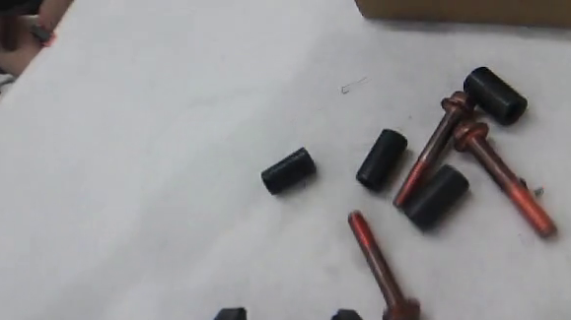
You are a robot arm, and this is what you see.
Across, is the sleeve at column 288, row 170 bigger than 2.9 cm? No
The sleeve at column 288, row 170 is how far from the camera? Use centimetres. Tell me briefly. Maybe 31.6 cm.
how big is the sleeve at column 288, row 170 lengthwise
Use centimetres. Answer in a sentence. I make the sleeve at column 288, row 170 about 3.5 cm.
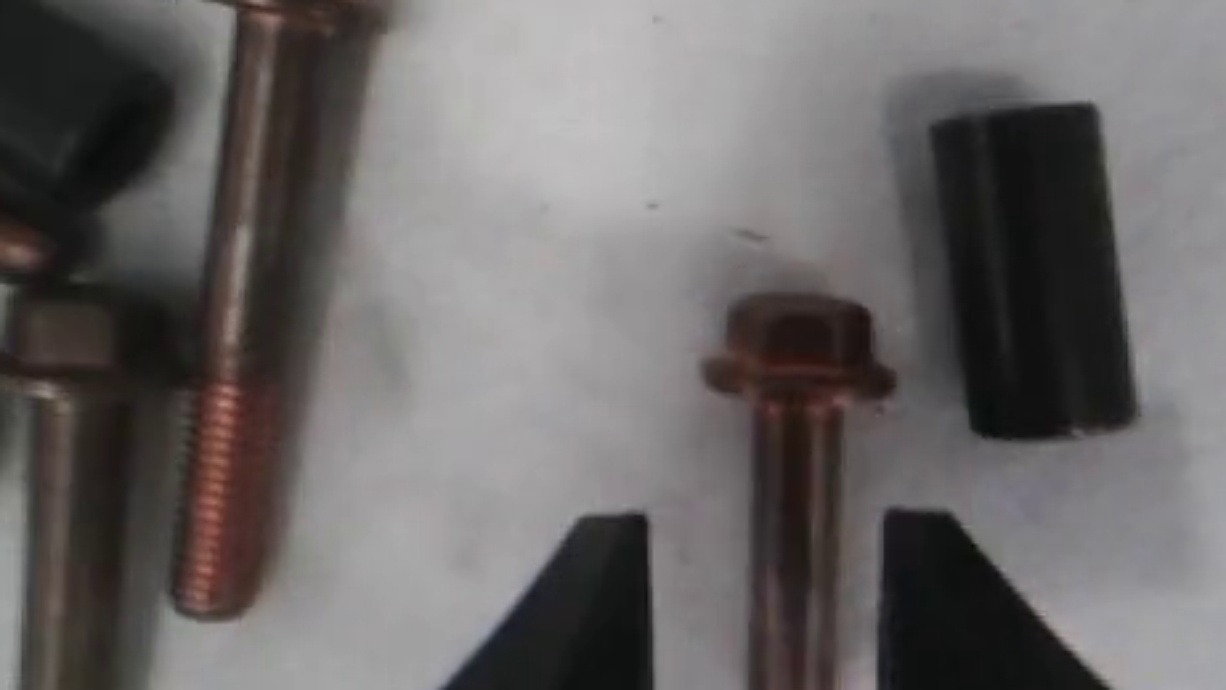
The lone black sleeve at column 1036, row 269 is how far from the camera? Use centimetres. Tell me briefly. Maybe 13.1 cm.
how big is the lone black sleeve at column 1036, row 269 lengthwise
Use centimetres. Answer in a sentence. I make the lone black sleeve at column 1036, row 269 about 3.3 cm.
